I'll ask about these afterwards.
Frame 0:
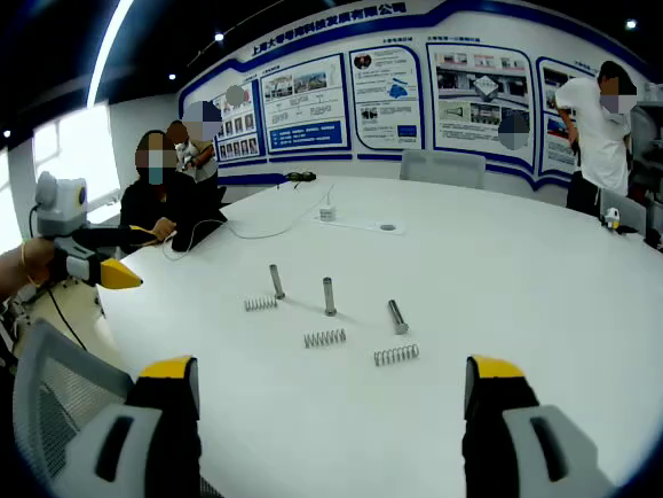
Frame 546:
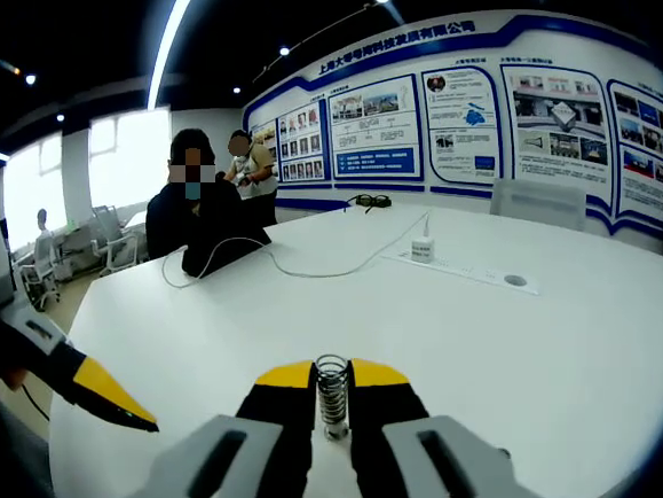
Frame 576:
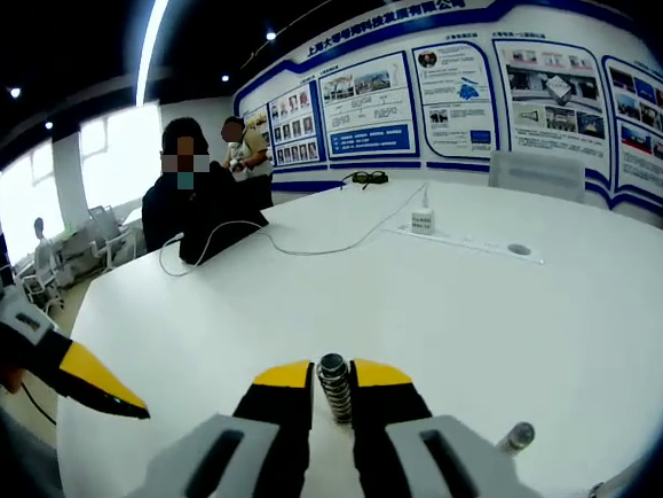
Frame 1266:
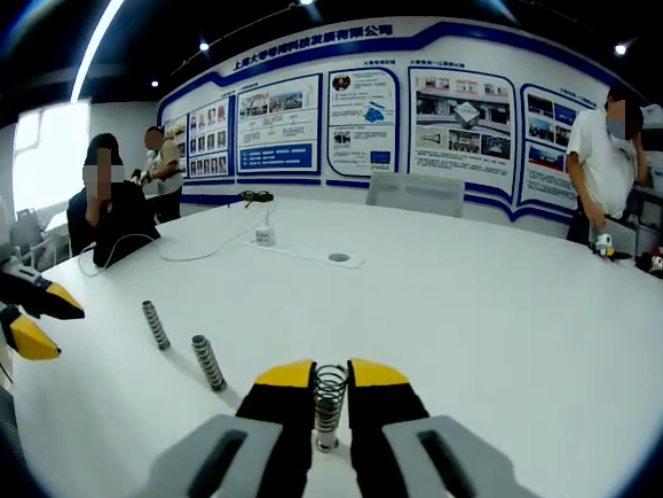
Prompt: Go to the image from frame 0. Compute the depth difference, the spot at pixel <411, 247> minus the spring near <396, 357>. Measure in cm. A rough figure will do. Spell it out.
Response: Twenty-five centimetres.

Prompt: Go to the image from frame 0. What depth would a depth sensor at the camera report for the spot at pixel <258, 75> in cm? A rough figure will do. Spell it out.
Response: Two hundred forty centimetres.

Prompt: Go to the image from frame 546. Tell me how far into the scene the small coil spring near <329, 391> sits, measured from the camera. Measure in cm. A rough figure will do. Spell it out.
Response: Eleven centimetres.

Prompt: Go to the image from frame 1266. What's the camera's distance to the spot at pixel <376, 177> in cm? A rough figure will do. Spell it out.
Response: One hundred five centimetres.

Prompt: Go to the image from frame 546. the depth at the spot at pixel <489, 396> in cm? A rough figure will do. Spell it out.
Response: Thirteen centimetres.

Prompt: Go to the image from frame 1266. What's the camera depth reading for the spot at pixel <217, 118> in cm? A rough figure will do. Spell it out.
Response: Two hundred sixty-three centimetres.

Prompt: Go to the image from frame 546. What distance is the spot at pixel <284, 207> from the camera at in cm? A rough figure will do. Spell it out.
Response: Three hundred eighty-six centimetres.

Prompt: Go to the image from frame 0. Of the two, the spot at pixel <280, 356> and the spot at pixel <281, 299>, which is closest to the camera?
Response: The spot at pixel <280, 356>.

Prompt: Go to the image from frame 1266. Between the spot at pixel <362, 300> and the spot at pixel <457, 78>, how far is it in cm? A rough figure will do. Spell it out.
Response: Two hundred fourteen centimetres.

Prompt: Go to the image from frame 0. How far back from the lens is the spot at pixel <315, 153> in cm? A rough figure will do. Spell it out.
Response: Two hundred fifty-five centimetres.

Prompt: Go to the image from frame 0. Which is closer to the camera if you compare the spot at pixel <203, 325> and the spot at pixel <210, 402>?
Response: The spot at pixel <210, 402>.

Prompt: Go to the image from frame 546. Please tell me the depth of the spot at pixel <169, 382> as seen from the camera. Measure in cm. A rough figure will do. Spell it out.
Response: Sixteen centimetres.

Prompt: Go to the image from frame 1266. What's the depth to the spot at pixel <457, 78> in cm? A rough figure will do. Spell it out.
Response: One hundred forty-five centimetres.

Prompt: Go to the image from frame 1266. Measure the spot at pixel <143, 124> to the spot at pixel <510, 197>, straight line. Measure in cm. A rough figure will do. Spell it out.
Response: Five hundred sixty-three centimetres.

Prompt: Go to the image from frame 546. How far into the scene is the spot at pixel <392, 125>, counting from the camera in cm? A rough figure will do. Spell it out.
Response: Two hundred eleven centimetres.

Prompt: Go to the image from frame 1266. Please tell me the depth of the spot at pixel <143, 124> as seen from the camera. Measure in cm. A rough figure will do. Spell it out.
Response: Three hundred seven centimetres.

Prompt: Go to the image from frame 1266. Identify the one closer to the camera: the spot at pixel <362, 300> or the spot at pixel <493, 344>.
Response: The spot at pixel <493, 344>.

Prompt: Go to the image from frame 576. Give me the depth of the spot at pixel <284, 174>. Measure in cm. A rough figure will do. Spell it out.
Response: Three hundred fifty-six centimetres.

